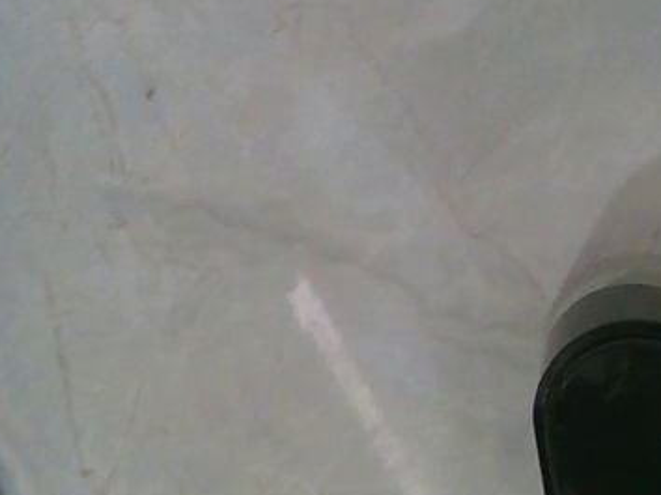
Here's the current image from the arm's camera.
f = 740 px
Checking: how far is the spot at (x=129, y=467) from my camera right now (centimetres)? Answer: 19.2cm
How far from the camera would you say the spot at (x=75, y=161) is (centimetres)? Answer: 19.9cm
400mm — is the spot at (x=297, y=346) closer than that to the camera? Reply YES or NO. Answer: YES
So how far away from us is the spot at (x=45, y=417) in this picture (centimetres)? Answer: 20.3cm
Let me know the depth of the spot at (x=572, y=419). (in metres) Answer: 0.098m
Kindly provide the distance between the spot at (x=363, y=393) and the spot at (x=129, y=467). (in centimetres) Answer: 6.9cm
